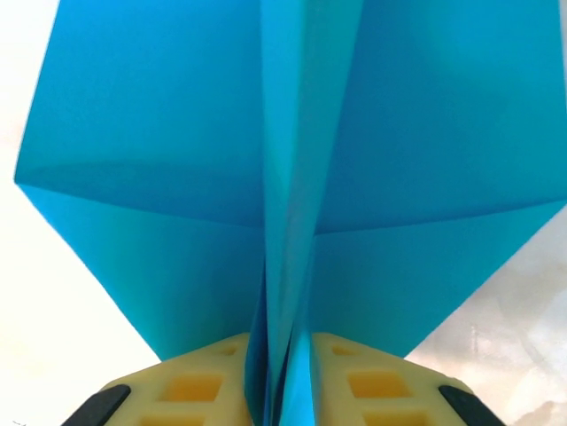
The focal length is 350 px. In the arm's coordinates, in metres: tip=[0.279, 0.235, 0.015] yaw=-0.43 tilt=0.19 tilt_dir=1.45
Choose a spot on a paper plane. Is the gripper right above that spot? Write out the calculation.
Paper plane: pixel (167, 134)
Where the gripper would land: (286, 348)
Offset right in the picture ~ -0.029 m
Offset up in the picture ~ 0.056 m
Picture right, in the arm's axes = (cos(yaw), sin(yaw)) = (cos(-0.43), sin(-0.43)) = (0.909, -0.417)
Picture up, in the arm's axes = (-sin(yaw), cos(yaw)) = (0.417, 0.909)
Move = offset right * picture right + offset up * picture up = -0.029 * (0.909, -0.417) + 0.056 * (0.417, 0.909) = (-0.003, 0.063) m
Target = tip + move = (0.279, 0.235) + (-0.003, 0.063) = (0.276, 0.298) m
Distance to move = sqrt((-0.003)**2 + 0.063**2) = 0.063 m
Lined up (within 0.02 m)? 0.063 >= 0.02, so no
